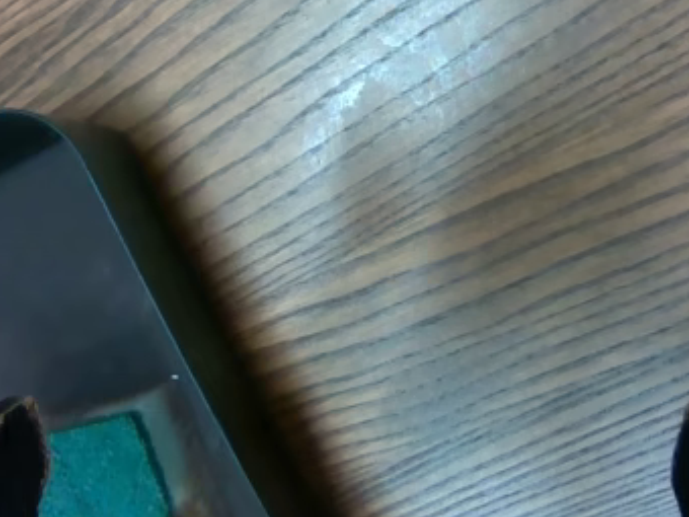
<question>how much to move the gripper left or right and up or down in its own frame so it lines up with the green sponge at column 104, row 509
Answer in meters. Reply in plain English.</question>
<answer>In the gripper's own frame, pointing the fingers straight at the green sponge at column 104, row 509 calls for a shift of 0.086 meters left and 0.118 meters down.</answer>
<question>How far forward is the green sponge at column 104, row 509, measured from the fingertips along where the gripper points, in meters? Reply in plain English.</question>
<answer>The forward offset of the green sponge at column 104, row 509 from the gripper's fingertips along the approach axis is 0.084 meters.</answer>
